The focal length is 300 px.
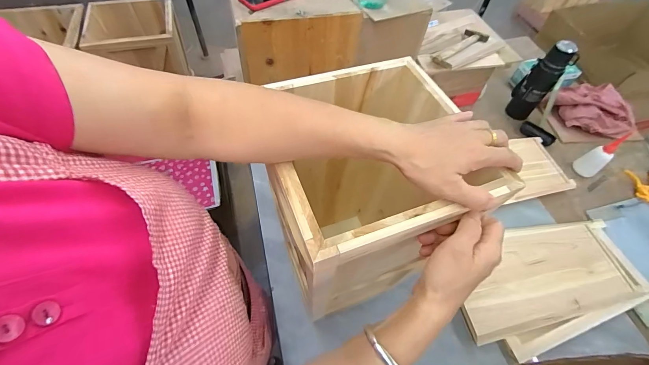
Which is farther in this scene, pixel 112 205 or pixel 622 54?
pixel 622 54

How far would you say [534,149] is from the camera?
0.96 meters

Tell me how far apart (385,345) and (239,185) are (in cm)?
136.5

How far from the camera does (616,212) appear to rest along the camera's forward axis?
0.87 m

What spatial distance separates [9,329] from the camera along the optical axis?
5.97 inches

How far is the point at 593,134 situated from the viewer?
101.4 centimetres

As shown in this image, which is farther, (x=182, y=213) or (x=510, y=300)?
(x=510, y=300)

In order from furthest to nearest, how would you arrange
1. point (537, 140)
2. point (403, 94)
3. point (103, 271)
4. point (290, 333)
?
1. point (537, 140)
2. point (290, 333)
3. point (403, 94)
4. point (103, 271)

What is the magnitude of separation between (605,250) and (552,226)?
12.6 centimetres

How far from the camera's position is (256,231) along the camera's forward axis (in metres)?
1.49

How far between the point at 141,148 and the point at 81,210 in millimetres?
98

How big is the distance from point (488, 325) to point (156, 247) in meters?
0.68

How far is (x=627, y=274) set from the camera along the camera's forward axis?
0.73m

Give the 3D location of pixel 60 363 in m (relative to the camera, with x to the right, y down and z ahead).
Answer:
(-0.144, 0.099, 0.166)

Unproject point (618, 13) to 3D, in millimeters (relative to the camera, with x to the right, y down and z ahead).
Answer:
(1347, -776, 1391)

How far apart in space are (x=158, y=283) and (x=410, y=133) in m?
0.26

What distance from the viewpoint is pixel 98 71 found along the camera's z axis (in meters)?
0.23

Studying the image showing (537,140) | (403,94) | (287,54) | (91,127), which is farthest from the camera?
(537,140)

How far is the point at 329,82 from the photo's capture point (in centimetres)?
43.1

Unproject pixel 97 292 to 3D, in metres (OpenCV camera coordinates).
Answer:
(-0.145, 0.070, 0.194)

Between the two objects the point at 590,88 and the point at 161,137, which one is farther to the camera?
the point at 590,88

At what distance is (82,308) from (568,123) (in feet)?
4.33

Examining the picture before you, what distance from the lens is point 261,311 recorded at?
1.902 ft
